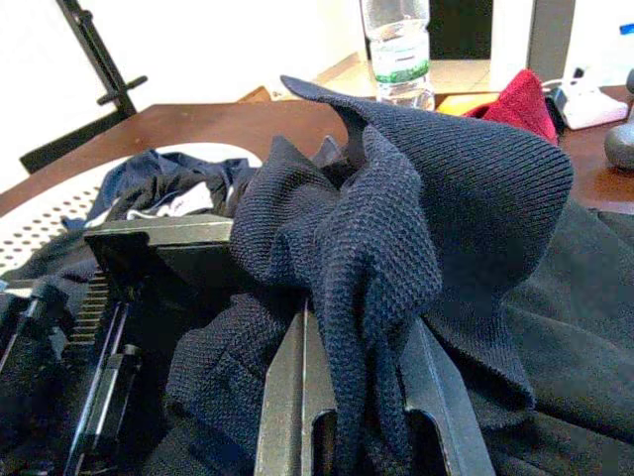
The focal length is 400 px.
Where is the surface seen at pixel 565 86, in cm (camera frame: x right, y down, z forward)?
(29.7, -16.9, 47.7)

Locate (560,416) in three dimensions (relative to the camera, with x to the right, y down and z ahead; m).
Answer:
(0.074, 0.058, 0.120)

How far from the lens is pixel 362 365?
0.214 feet

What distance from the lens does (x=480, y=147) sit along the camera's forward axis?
9.1cm

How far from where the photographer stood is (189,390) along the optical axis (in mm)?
98

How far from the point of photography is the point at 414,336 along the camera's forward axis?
0.075 metres

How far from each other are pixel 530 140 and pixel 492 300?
0.136 feet

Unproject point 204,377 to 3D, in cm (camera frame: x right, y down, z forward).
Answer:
(-2.8, 3.7, 9.7)

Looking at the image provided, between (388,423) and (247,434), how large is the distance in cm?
4.6

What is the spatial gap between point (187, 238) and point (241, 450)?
6.6 cm

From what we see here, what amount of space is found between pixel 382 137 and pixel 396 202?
0.025 m

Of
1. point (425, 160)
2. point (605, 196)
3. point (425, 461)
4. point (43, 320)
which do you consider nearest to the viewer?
point (425, 461)

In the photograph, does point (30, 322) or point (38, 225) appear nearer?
point (30, 322)

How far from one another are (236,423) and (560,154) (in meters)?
0.099

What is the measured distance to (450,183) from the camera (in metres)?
0.090

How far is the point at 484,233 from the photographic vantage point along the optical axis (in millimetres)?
96

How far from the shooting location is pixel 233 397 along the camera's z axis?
9.5cm

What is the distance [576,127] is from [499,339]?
1.500 ft

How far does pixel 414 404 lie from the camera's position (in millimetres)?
65

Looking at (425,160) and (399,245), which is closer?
(399,245)

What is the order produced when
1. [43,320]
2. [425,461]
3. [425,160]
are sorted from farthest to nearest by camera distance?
1. [43,320]
2. [425,160]
3. [425,461]

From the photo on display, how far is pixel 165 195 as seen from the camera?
382 millimetres

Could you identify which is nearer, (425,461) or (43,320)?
(425,461)
